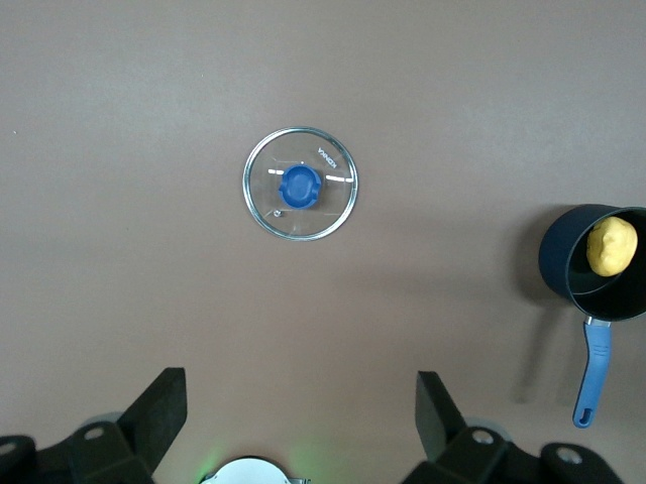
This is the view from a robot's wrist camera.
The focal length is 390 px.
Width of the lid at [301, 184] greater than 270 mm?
No

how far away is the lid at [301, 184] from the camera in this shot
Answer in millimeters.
Depth: 537 mm.

